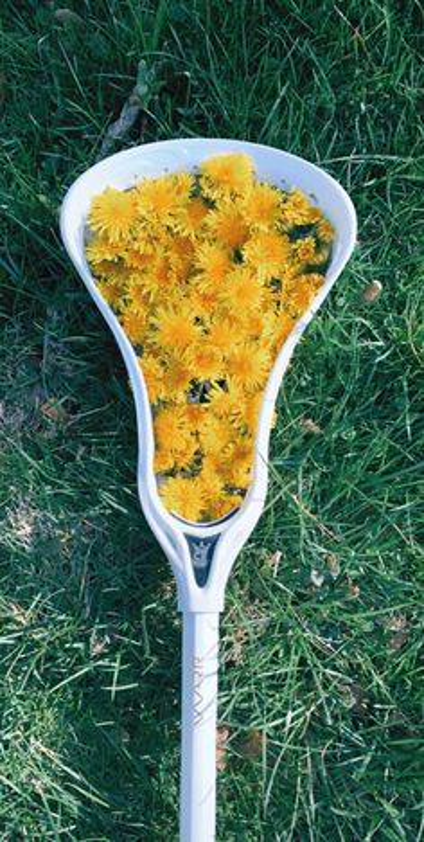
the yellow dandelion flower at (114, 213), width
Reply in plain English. Roughly 1.1 inches.
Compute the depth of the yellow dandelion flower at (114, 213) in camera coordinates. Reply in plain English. 39.8 inches.
